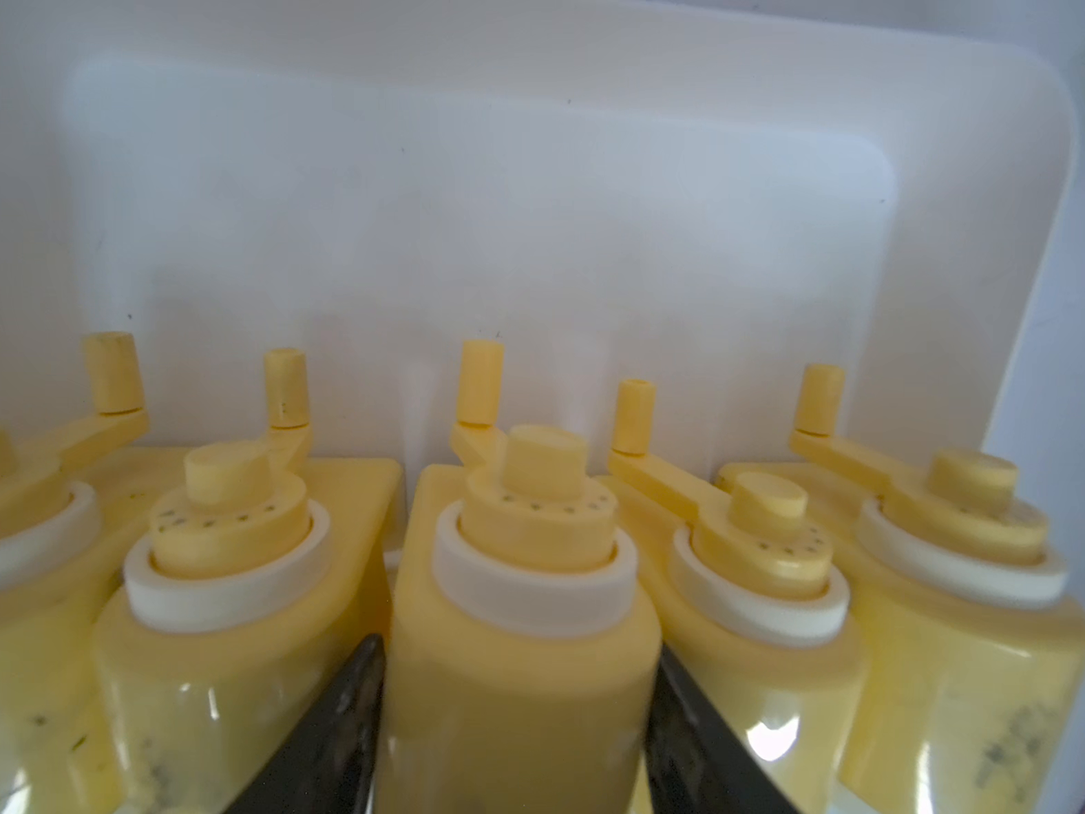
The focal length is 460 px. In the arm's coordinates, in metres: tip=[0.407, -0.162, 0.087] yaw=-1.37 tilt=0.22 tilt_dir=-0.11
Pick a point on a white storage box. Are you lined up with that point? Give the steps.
White storage box: pixel (441, 214)
Spot straight below the gripper: (502, 496)
Error right in the picture: about -0.017 m
Error up in the picture: about 0.088 m
Picture right, in the arm's axes = (cos(yaw), sin(yaw)) = (cos(-1.37), sin(-1.37)) = (0.199, -0.980)
Picture up, in the arm's axes = (-sin(yaw), cos(yaw)) = (0.980, 0.199)
Move = error right * picture right + error up * picture up = -0.017 * (0.199, -0.980) + 0.088 * (0.980, 0.199) = (0.083, 0.034) m
New position = tip + move = (0.407, -0.162) + (0.083, 0.034) = (0.490, -0.128) m
Length of the move = sqrt(0.083^2 + 0.034^2) = 0.090 m
Lined up (within 0.02 m)? 0.090 >= 0.02, so no
